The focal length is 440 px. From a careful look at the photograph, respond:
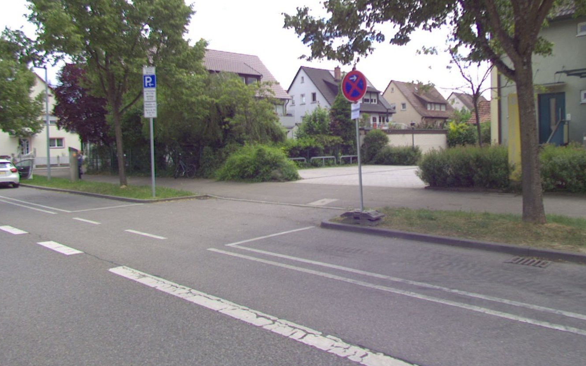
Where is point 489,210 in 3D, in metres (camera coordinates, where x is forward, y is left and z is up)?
(8.53, -3.85, -0.52)

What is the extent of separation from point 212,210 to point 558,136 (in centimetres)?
1363

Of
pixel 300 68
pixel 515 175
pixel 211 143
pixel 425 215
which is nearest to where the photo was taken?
pixel 425 215

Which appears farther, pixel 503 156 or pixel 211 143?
pixel 211 143

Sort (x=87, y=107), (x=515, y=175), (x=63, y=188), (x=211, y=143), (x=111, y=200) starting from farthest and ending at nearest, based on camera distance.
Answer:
(x=87, y=107)
(x=211, y=143)
(x=63, y=188)
(x=111, y=200)
(x=515, y=175)

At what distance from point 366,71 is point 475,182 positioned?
5.43 m

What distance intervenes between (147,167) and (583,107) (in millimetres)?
21311

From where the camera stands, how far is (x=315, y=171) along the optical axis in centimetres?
2320

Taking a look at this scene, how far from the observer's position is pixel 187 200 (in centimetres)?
1450

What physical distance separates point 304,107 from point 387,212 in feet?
150

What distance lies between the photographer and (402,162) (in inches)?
1018

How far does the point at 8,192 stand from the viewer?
20.2 metres

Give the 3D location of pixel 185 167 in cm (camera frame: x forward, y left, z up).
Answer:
(2104, 502, 73)

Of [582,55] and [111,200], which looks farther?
[582,55]

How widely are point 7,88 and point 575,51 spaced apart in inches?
1548

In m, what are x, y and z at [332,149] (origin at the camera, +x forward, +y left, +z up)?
(27.40, -2.52, 2.07)

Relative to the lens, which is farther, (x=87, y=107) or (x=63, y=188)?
(x=87, y=107)

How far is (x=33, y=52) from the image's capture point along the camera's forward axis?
1411 centimetres

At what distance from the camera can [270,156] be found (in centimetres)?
1764

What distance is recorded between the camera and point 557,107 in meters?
18.0

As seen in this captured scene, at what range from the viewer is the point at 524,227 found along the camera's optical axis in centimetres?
678

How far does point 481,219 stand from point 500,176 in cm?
409

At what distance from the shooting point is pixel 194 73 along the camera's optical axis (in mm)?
19995
